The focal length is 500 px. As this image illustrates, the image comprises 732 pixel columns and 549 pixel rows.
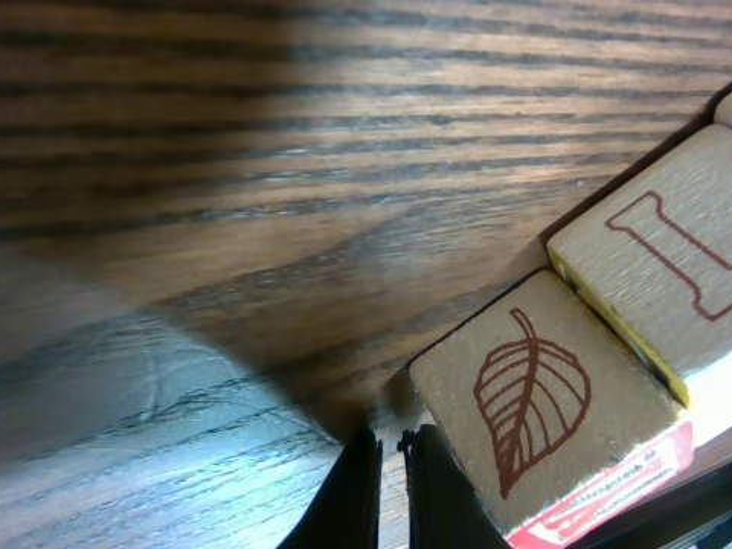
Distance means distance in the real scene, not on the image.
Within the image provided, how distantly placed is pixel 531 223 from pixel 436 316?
20 millimetres

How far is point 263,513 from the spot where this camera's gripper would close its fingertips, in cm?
2.7

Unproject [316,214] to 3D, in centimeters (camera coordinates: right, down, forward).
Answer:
(-0.6, -0.7, 5.7)

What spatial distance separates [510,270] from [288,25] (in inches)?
1.96

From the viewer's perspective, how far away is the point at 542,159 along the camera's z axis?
0.06m

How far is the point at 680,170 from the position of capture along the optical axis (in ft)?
0.23

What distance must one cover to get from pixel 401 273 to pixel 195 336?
0.091 ft

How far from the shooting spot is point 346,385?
80 millimetres

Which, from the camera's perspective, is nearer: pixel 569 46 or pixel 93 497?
pixel 569 46

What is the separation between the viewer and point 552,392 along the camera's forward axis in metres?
0.07

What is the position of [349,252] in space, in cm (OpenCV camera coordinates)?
(-0.2, -0.3, 6.2)

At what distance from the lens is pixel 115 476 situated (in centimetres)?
7.4

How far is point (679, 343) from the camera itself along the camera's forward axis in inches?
2.32

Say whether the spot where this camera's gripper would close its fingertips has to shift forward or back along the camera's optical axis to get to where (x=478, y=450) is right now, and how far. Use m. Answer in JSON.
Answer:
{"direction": "back", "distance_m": 0.026}

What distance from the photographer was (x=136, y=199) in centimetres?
4.8

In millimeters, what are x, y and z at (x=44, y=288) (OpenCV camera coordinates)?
(-32, 1, 50)

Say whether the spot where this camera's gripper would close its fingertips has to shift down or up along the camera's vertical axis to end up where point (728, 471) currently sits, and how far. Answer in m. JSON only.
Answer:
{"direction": "down", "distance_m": 0.076}

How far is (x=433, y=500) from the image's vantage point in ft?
0.21

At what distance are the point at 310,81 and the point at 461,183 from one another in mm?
24

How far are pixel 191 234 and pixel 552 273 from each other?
55mm

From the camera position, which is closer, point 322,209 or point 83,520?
point 322,209

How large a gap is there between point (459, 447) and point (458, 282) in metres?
0.02

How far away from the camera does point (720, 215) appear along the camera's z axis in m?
0.06

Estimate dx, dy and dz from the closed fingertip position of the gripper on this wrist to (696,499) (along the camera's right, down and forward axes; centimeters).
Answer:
(17.6, 8.8, 16.3)

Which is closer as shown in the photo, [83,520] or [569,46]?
[569,46]
